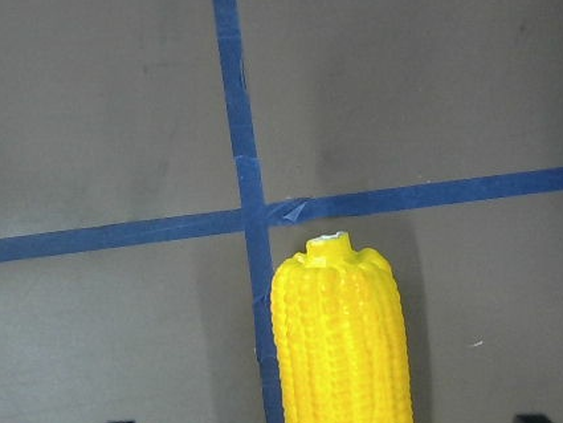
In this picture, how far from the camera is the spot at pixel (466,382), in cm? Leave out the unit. 27.1
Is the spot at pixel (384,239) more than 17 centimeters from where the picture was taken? yes
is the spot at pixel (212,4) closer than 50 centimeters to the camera yes
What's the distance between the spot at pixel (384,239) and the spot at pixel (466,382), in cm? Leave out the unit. 7.4
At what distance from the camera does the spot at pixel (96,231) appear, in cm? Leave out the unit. 25.7
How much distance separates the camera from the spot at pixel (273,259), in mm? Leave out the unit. 262
